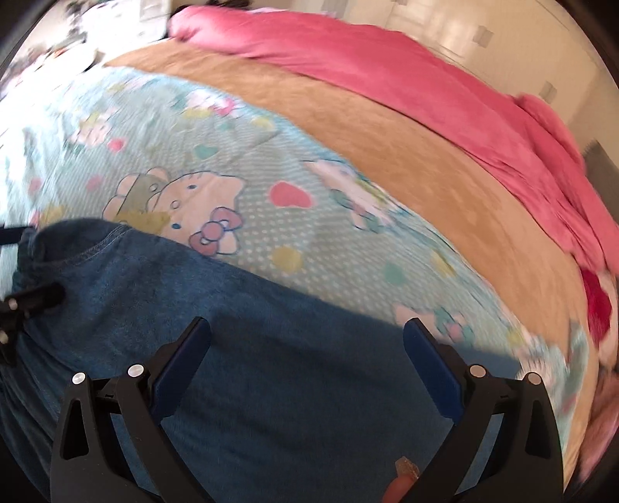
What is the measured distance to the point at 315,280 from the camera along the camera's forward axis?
148 millimetres

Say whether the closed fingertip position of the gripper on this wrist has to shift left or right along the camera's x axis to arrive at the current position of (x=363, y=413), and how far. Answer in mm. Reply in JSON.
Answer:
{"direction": "right", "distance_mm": 30}

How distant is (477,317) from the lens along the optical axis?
0.530 feet

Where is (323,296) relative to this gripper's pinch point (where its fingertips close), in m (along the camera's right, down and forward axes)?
(0.009, -0.011, 0.014)

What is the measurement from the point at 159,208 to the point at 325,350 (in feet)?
0.495

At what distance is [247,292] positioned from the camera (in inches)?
5.17

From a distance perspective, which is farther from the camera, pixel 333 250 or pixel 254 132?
pixel 254 132

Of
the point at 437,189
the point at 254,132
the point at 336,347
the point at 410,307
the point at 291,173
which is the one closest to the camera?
the point at 336,347

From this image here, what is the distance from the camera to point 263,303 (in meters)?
0.130

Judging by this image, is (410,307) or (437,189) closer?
(410,307)

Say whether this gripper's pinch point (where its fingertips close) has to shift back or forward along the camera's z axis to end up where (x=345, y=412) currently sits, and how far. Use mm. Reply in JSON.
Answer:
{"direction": "back", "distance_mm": 23}

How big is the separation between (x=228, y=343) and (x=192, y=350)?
2.7 cm

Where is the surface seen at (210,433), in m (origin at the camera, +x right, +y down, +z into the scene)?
(-0.047, 0.087, 0.084)

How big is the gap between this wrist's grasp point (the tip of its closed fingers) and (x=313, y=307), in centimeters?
1.0

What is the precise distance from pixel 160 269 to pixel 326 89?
377mm

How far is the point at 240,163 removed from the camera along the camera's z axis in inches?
7.45

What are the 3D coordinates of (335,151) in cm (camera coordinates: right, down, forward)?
(2.9, -10.6, 22.7)

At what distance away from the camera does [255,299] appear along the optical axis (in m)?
0.130

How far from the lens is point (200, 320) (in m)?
0.099

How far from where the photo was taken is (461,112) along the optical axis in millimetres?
355

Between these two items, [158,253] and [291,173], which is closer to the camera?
[158,253]

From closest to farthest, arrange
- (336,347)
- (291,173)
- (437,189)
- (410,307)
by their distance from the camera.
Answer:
(336,347)
(410,307)
(291,173)
(437,189)

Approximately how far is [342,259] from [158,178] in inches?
6.51

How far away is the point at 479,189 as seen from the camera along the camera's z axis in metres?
0.291

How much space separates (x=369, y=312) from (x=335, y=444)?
84 millimetres

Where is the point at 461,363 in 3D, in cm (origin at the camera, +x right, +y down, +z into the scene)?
(5.7, 4.0, 6.7)

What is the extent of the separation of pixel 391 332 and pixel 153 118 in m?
0.333
